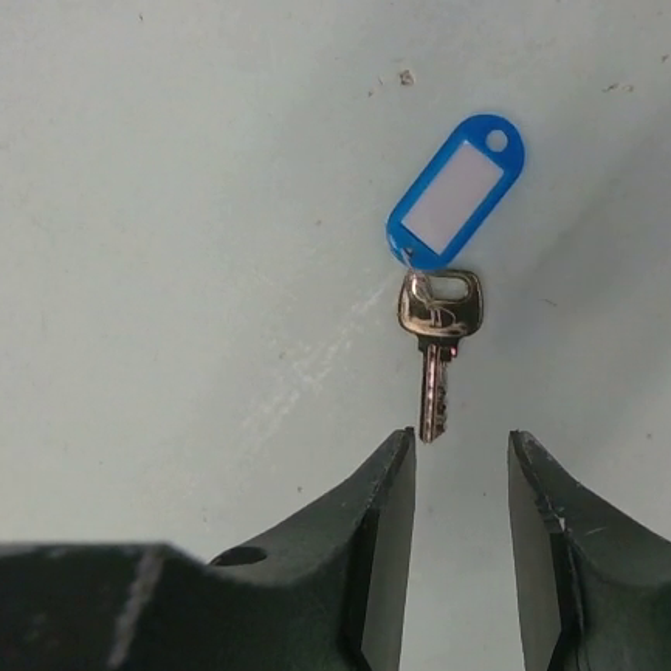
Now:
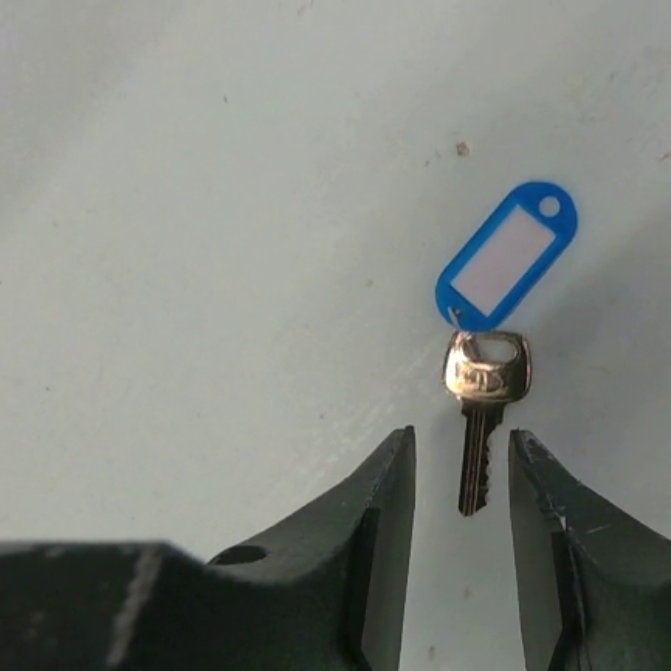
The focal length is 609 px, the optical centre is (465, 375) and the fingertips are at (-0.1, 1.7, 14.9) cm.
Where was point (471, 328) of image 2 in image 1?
[423, 266]
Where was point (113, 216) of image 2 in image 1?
[30, 152]
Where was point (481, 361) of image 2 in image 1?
[434, 299]
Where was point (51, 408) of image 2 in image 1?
out of view
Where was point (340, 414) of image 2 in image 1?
[298, 353]
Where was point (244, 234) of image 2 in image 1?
[179, 172]
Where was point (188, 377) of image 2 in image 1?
[138, 323]
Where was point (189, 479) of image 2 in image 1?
[152, 424]
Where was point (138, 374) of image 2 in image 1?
[84, 322]
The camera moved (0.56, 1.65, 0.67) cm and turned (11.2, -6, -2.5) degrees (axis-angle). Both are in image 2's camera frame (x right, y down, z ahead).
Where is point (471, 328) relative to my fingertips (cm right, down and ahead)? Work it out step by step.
In image 1: (423, 266)
Lens distortion: small
With the camera's turn undone = (423, 266) rotated by (-11.2, 6, 2.5) degrees = (489, 386)
Disparity in y = 386 - 328 = 58 px
Pixels from centre = 386 - 375 = 11 px
Depth = (focal length · move down - pixels from centre · move ahead) / disparity = (609 · 1.65 - 11 · 0.67) / 58 = (1004.85 - 7.37) / 58 = 997.48 / 58 = 17.2 cm
Right of the camera = (x - centre x) · depth / focal length = (471 - 465) · 17.2 / 609 = 0.2 cm
Down from the camera = (y - centre y) · depth / focal length = (328 - 375) · 17.2 / 609 = -1.3 cm
From the fingertips = (right, down, depth) - fingertips = (0.2, -1.3, 17.2) - (-0.1, 1.7, 14.9) = (0.3, -3.0, 2.3) cm
Between the fingers? no
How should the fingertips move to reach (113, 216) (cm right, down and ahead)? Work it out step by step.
In image 1: (30, 152)
Lens distortion: small
With the camera's turn undone = (30, 152) rotated by (-11.2, 6, 2.5) degrees = (145, 274)
Disparity in y = 274 - 216 = 58 px
Pixels from centre = 274 - 375 = -101 px
Depth = (focal length · move down - pixels from centre · move ahead) / disparity = (609 · 1.65 - (-101) · 0.67) / 58 = (1004.85 - (-67.67)) / 58 = 1072.52 / 58 = 18.5 cm
Right of the camera ≈ -10.9 cm
Down from the camera ≈ -4.9 cm
From the fingertips = (right, down, depth) - fingertips = (-10.9, -4.9, 18.5) - (-0.1, 1.7, 14.9) = (-10.8, -6.6, 3.6) cm
Between the fingers? no
